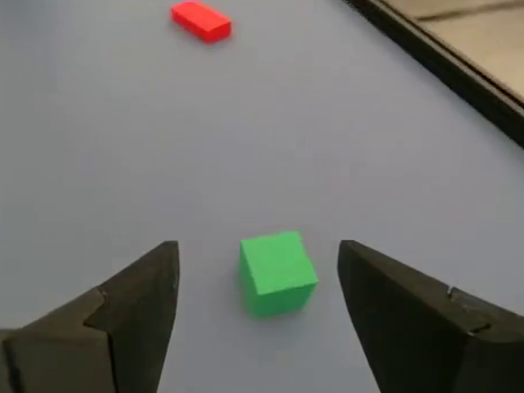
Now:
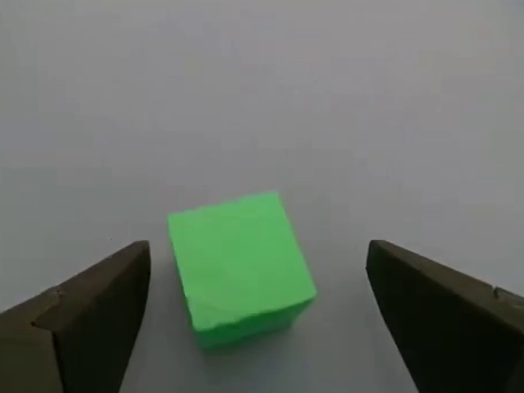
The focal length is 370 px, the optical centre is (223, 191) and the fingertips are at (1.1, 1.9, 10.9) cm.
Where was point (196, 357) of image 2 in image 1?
[249, 319]
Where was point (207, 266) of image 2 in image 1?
[263, 263]
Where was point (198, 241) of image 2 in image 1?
[258, 251]
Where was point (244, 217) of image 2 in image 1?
[281, 240]
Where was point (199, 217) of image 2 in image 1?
[259, 239]
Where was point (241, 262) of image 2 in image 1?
[280, 262]
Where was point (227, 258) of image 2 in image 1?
[273, 260]
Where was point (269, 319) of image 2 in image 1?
[293, 295]
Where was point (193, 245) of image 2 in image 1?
[256, 253]
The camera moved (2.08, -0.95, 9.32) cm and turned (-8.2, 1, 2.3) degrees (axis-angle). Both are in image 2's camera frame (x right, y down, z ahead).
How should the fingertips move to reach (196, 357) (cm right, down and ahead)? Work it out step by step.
Match in image 1: (249, 319)
Lens distortion: small
With the camera's turn undone = (249, 319) rotated by (8.2, -1, -2.3) degrees = (246, 261)
Disparity in y = 261 - 357 = -96 px
Pixels from centre = 261 - 191 = 70 px
Depth = (focal length * move down - pixels from centre * move ahead) / disparity = (370 * (-0.95) - 70 * 9.32) / (-96) = (-351.5 - 652.4) / (-96) = -1003.9 / (-96) = 10.5 cm
Right of the camera = (x - centre x) * depth / focal length = (196 - 223) * 10.5 / 370 = -0.8 cm
Down from the camera = (y - centre y) * depth / focal length = (357 - 191) * 10.5 / 370 = 4.7 cm
From the fingertips = (right, down, depth) - fingertips = (-0.8, 4.7, 10.5) - (1.1, 1.9, 10.9) = (-1.9, 2.8, -0.4) cm
Between the fingers? no
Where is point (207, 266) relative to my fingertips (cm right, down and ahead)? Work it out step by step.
Match in image 1: (263, 263)
Lens distortion: small
With the camera's turn undone = (263, 263) rotated by (8.2, -1, -2.3) degrees = (258, 208)
Disparity in y = 208 - 266 = -58 px
Pixels from centre = 208 - 191 = 17 px
Depth = (focal length * move down - pixels from centre * move ahead) / disparity = (370 * (-0.95) - 17 * 9.32) / (-58) = (-351.5 - 158.44) / (-58) = -509.94 / (-58) = 8.8 cm
Right of the camera = (x - centre x) * depth / focal length = (207 - 223) * 8.8 / 370 = -0.4 cm
Down from the camera = (y - centre y) * depth / focal length = (266 - 191) * 8.8 / 370 = 1.8 cm
From the fingertips = (right, down, depth) - fingertips = (-0.4, 1.8, 8.8) - (1.1, 1.9, 10.9) = (-1.5, -0.1, -2.1) cm
Between the fingers? yes
